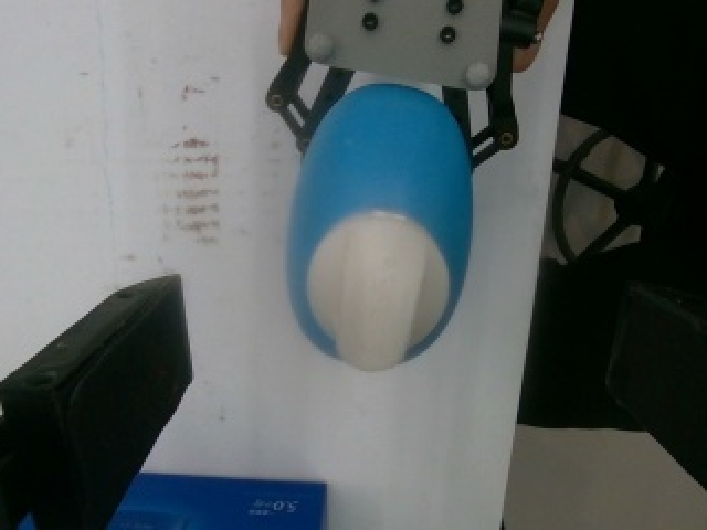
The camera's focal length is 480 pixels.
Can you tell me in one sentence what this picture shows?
A mechanical gripper holds a rounded blue object with a white end over a white table, with two dark gripper fingers at the sides and a blue box near the bottom edge.
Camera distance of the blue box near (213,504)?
Roughly 362 millimeters.
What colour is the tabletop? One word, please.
White
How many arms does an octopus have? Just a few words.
Eight arms
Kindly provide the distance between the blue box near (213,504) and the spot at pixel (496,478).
231 millimeters
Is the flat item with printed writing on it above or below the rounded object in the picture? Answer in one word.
Below
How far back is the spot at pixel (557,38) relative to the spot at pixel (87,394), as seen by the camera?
The spot at pixel (557,38) is 269 millimeters farther back.
